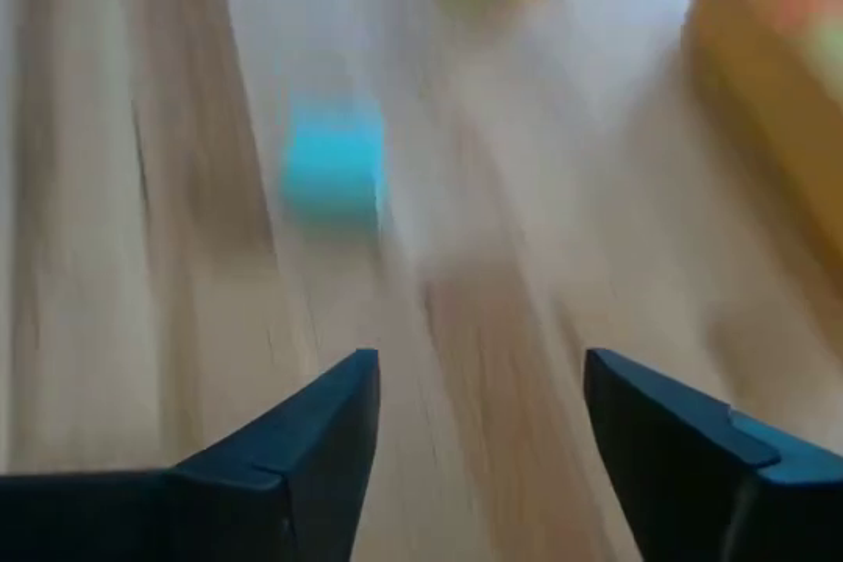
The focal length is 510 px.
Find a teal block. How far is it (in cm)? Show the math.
Location: (331, 166)
Edges: (283, 165), (383, 169)
Size in the image = sqrt((383 - 283)^2 + (169 - 165)^2) = 100 px
Actual size: about 3.1 cm
Depth = focal length * actual size / size in the image = 510 * 3.1 / 100 = 15.8 cm
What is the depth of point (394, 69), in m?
0.21
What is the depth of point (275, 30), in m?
0.22
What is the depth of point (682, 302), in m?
0.18
